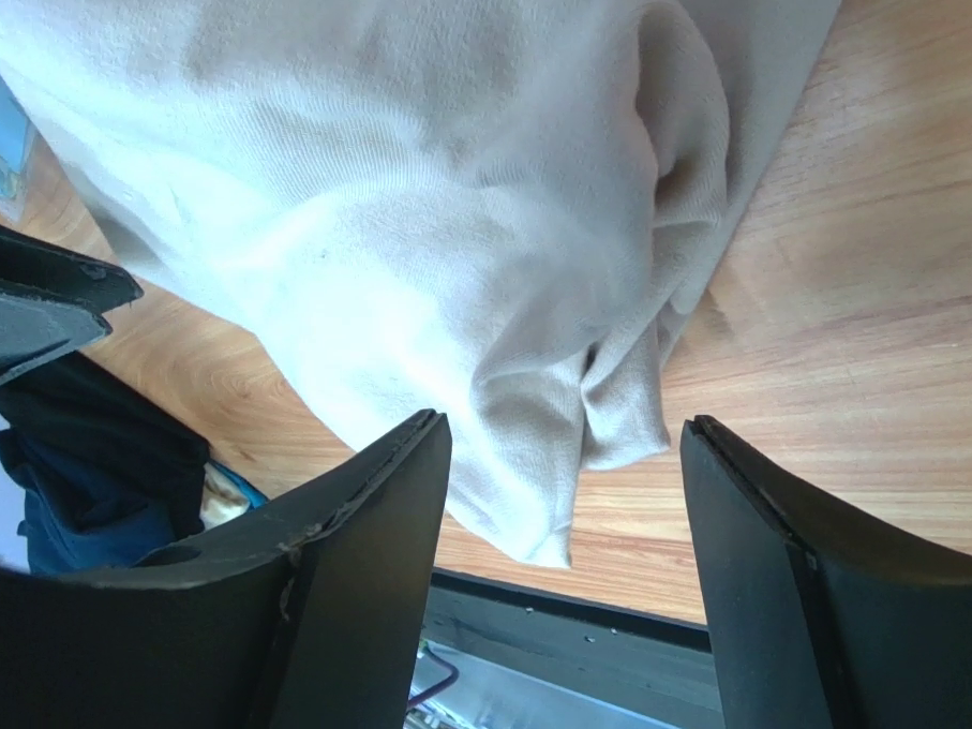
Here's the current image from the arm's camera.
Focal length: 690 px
Query: From the tips of the fingers, how far is it to the cloth near (418, 153)?
Result: Approx. 6.2 centimetres.
